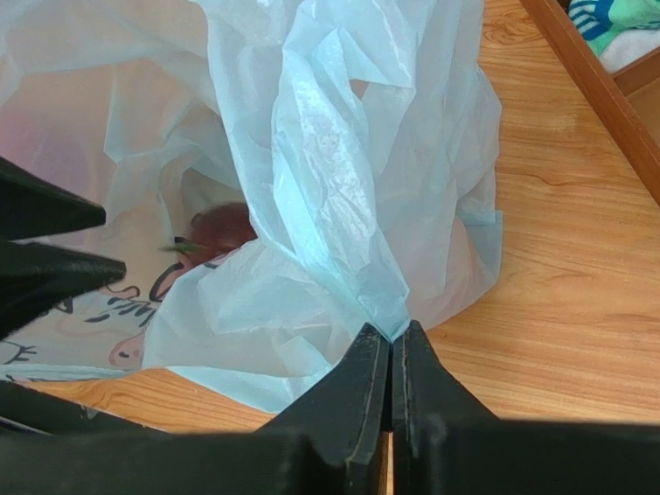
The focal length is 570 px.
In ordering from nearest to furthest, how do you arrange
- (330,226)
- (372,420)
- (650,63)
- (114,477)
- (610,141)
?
(114,477) < (372,420) < (330,226) < (650,63) < (610,141)

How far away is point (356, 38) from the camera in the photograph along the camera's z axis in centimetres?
12.9

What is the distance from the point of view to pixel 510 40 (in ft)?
1.39

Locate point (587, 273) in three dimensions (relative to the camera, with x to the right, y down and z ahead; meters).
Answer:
(0.177, 0.018, 0.371)

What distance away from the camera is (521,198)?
15.65 inches

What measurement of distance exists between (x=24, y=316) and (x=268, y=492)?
25.2cm

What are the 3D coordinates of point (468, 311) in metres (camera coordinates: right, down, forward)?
(0.100, 0.046, 0.395)

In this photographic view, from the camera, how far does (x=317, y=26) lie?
13.1 cm

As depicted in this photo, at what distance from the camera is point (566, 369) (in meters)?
0.36

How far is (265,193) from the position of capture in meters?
0.14

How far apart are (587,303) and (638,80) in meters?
0.15

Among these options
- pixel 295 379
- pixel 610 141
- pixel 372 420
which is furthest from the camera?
pixel 610 141

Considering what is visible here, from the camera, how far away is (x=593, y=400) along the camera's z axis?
1.164 feet

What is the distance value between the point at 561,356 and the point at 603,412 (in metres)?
0.04

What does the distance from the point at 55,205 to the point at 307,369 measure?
156 millimetres

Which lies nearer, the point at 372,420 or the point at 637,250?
the point at 372,420

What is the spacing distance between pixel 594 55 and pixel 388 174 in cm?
28.9

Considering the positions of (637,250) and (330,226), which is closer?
(330,226)

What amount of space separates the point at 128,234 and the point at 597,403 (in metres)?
0.32

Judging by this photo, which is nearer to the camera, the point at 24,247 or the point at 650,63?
the point at 24,247

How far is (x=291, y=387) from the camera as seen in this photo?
18.3cm

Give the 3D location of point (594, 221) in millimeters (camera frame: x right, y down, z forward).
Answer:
(184, -18, 376)

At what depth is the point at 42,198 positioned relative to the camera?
258 millimetres
